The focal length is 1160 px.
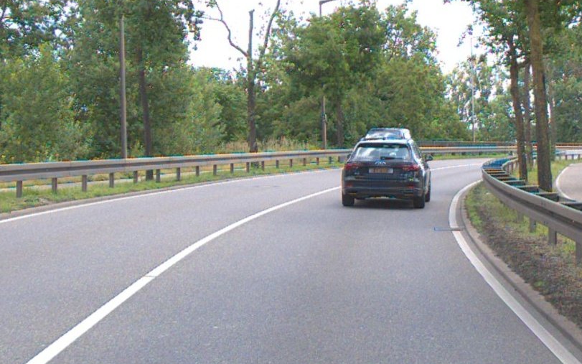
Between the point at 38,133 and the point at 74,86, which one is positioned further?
the point at 74,86

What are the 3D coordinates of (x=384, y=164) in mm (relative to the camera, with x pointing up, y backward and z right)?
(347, -23569, 1901)

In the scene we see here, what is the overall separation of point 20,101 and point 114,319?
113ft

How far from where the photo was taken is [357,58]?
186ft

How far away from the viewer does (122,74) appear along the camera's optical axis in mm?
40599

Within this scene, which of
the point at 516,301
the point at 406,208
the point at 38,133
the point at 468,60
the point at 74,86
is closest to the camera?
the point at 516,301

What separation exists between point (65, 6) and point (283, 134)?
60.0 ft

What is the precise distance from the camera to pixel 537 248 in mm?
14000

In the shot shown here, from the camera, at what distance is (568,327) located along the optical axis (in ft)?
29.9

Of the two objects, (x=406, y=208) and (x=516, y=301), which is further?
(x=406, y=208)

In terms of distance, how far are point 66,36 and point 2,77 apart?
29.2 feet

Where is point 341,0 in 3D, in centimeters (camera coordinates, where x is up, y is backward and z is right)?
(863, -5744, 255)

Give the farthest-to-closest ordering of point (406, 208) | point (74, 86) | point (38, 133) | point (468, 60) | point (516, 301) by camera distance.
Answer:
point (74, 86)
point (38, 133)
point (468, 60)
point (406, 208)
point (516, 301)

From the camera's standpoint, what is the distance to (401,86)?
237 feet

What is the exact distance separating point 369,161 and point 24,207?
6.96m

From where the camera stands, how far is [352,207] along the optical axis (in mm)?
24350

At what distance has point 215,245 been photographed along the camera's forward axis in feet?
51.1

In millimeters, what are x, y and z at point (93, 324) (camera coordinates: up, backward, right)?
(-1052, -9097, -1531)

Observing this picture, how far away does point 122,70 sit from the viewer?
40594 millimetres

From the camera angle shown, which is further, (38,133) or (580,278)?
(38,133)

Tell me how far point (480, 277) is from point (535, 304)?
200 cm

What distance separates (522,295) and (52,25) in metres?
52.5

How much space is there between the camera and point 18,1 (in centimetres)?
6161
